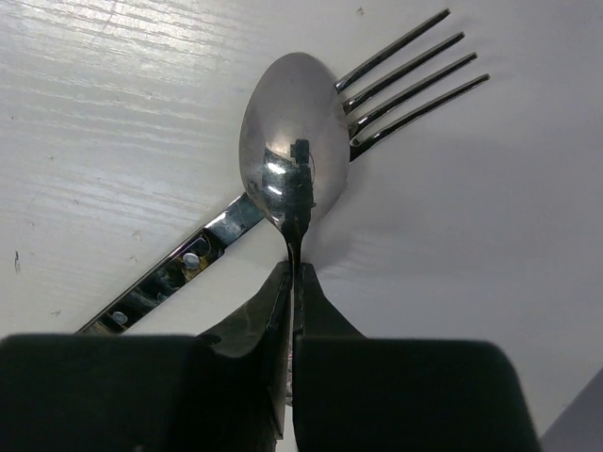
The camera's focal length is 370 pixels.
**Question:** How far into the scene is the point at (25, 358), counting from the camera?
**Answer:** The camera sees the point at (25, 358) at a depth of 1.3 in.

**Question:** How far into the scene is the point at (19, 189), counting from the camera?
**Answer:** The camera sees the point at (19, 189) at a depth of 5.4 in.

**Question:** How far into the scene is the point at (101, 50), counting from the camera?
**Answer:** The camera sees the point at (101, 50) at a depth of 4.5 in.

